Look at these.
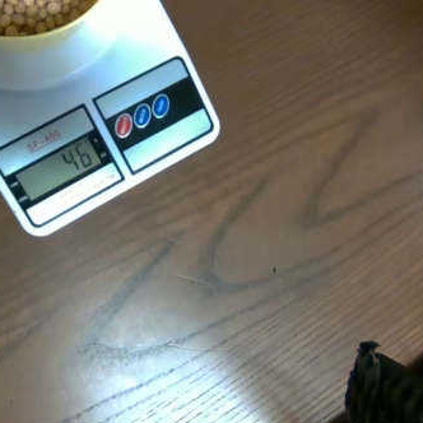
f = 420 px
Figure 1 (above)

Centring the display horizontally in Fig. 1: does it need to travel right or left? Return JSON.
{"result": "right"}
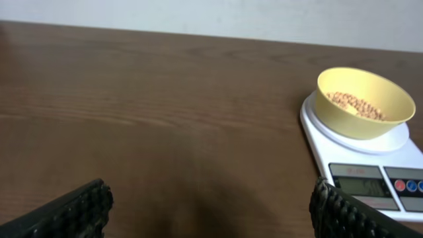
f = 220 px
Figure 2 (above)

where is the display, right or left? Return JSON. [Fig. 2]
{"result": "right"}
